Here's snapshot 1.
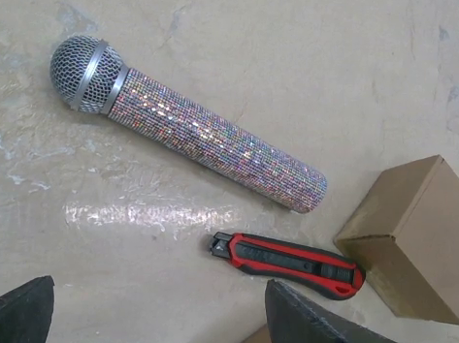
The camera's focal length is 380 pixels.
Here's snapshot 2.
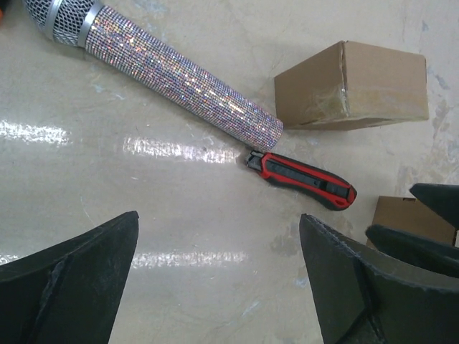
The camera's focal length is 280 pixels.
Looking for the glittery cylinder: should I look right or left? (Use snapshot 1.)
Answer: Left.
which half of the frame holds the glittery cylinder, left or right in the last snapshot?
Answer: Left.
